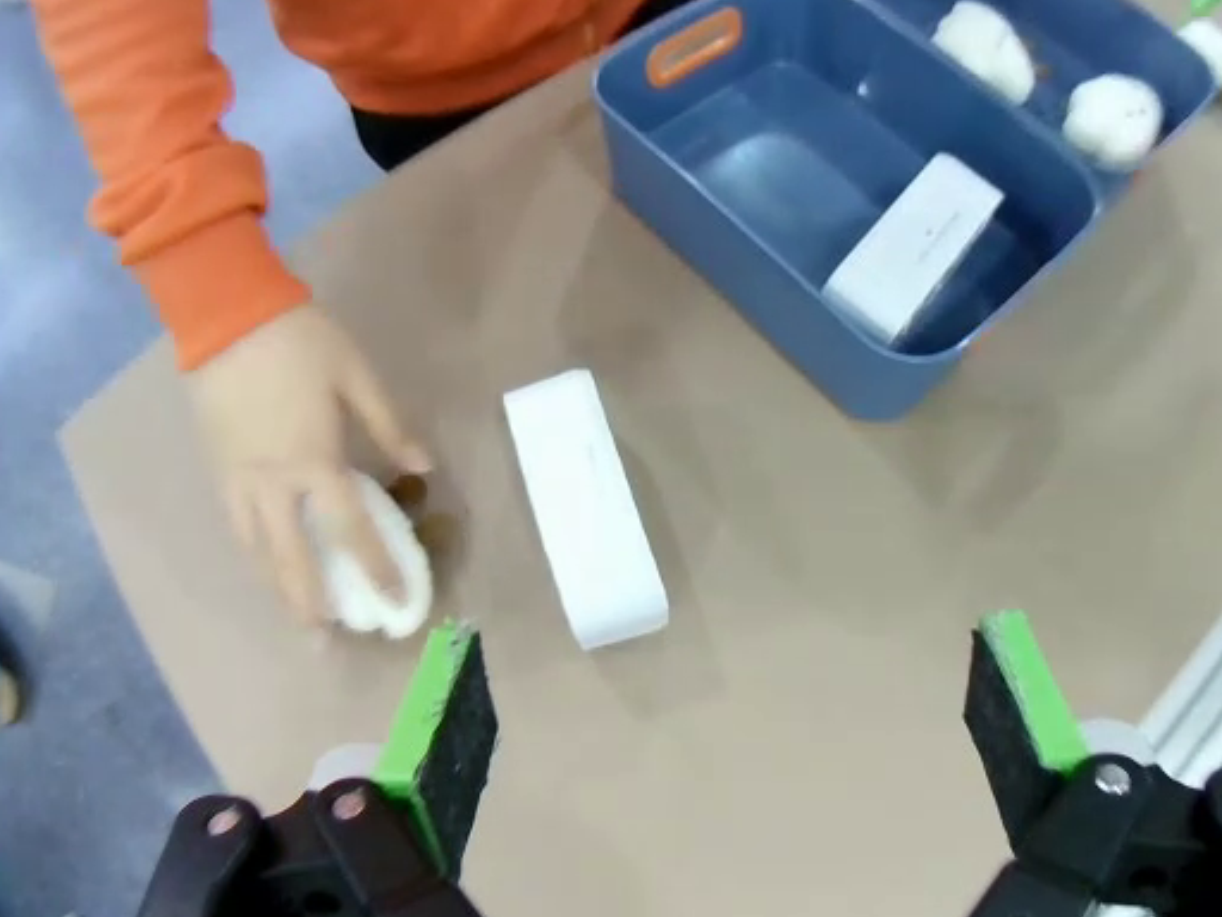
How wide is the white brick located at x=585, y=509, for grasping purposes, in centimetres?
Looks like 4.8 cm.
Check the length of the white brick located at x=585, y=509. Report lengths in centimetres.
around 13.6 cm
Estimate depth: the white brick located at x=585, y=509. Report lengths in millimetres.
That's 409 mm.
